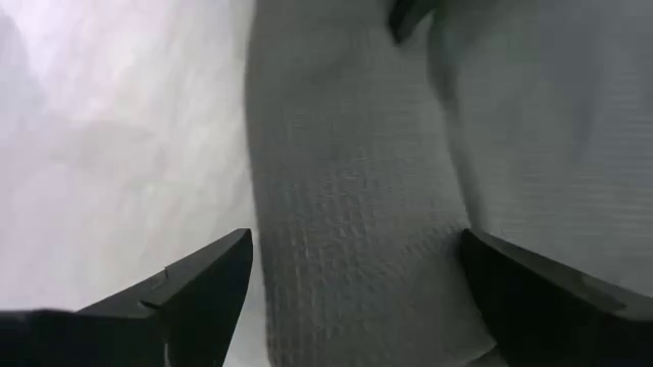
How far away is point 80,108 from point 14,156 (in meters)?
0.032

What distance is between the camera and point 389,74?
14.1 cm

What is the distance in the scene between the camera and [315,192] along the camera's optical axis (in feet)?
0.411

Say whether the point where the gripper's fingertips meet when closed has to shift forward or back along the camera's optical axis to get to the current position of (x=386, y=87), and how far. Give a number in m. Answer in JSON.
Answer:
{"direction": "forward", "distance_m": 0.029}

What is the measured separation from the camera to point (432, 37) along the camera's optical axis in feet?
0.506

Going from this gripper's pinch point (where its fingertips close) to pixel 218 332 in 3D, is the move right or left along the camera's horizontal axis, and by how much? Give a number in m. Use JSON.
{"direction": "left", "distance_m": 0.037}

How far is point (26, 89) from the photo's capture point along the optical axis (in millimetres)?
140

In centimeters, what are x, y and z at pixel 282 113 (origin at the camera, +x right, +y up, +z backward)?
(-1.9, 3.0, -13.8)

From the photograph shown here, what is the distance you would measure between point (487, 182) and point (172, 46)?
6.07 inches

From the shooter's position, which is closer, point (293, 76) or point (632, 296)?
point (632, 296)

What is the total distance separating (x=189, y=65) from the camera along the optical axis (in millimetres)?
153

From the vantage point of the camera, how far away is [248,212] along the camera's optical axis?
0.472ft

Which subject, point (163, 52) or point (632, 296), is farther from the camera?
point (163, 52)

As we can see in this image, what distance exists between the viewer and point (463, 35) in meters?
0.155

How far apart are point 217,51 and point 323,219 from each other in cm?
9.8

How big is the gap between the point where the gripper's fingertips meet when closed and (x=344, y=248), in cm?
1.0

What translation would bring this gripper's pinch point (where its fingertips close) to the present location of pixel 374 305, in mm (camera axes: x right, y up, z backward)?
(6, -22, -1)

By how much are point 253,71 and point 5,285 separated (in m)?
0.132

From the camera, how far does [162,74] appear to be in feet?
0.494

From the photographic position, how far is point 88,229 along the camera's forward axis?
0.136 meters

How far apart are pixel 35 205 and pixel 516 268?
17.6 centimetres

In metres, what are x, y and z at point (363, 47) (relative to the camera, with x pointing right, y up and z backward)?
(0.016, 0.060, -0.143)

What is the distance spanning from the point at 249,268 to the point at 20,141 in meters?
0.118

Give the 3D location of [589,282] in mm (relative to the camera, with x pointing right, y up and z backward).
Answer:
(56, -21, -70)
